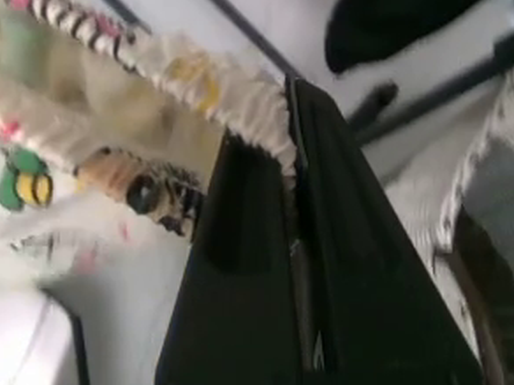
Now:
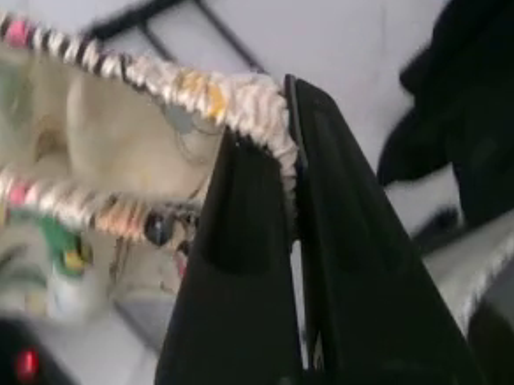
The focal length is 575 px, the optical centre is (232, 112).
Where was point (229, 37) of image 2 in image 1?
out of view
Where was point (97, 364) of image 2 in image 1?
out of view
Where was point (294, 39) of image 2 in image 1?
out of view
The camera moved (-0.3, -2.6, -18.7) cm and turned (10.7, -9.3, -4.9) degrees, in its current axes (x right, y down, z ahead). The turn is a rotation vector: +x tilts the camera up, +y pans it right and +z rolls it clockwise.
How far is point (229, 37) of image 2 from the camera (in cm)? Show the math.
Same point in image 1: out of view, so can't triangulate
Depth ≈ 125.3 cm
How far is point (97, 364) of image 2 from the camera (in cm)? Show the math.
Same point in image 1: out of view, so can't triangulate
Depth ≈ 70.3 cm
